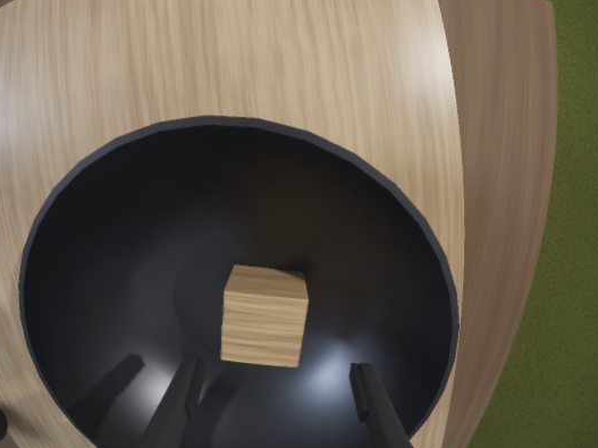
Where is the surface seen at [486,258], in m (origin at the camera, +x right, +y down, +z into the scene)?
(0.115, 0.022, 0.189)

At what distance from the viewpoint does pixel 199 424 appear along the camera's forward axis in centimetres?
17.1

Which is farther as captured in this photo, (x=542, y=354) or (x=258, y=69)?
(x=542, y=354)

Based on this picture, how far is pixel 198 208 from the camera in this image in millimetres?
161

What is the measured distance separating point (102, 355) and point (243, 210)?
11.1cm

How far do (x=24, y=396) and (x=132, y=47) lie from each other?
284mm

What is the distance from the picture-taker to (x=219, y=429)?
0.172 metres

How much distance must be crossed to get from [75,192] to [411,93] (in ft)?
0.541

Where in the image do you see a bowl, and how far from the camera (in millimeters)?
(169,264), 173 millimeters

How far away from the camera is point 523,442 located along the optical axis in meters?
1.163

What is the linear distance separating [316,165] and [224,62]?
0.267 ft

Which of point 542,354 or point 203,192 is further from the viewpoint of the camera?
point 542,354

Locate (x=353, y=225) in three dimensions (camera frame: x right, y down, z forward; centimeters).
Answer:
(2.4, 0.1, 15.1)

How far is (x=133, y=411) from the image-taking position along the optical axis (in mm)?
156

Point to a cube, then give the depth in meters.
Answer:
(263, 317), 0.144 meters

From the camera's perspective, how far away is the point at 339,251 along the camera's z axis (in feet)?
0.545

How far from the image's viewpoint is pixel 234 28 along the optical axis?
0.507 ft

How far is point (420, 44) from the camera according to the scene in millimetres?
161
